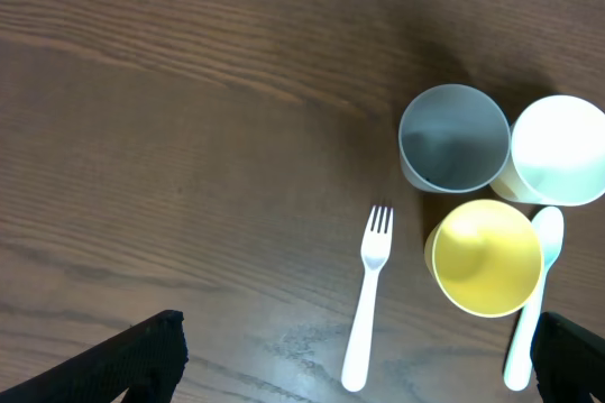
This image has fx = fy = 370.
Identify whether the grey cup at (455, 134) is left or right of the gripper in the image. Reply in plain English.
In the photo, the grey cup at (455, 134) is found to the right of the gripper.
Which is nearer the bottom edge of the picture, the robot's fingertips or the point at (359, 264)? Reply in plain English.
The robot's fingertips are nearer the bottom of the picture than the point at (359, 264).
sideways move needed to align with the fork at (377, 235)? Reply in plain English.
In the left-right direction, the fork at (377, 235) is displaced from the claw by 2.1 cm to the right.
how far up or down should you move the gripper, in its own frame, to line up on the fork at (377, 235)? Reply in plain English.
The gripper's vertical error to the fork at (377, 235), expressed in its own frame, is 9.7 cm down.
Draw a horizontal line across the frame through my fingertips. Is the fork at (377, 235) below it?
No.
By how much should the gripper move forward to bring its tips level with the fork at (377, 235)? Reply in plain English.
The axial distance from the jaws to the fork at (377, 235) is 20.8 cm.
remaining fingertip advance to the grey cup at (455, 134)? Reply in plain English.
The forward distance from the fingertips along the gripper's pointing direction to the grey cup at (455, 134) is 23.9 cm.
